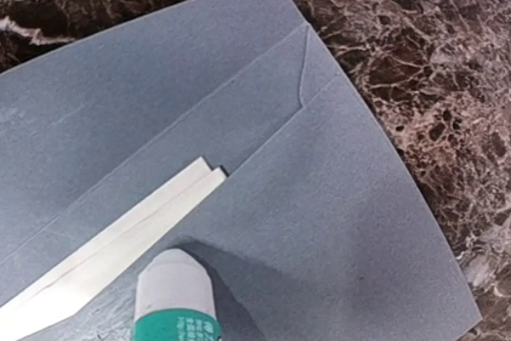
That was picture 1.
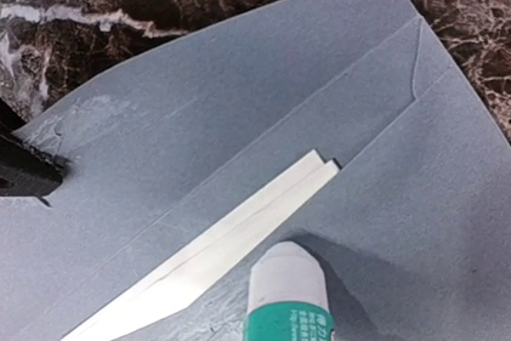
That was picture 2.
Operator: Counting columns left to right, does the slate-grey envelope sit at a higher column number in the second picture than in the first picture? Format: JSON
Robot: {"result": "yes"}
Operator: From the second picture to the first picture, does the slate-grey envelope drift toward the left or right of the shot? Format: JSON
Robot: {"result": "left"}
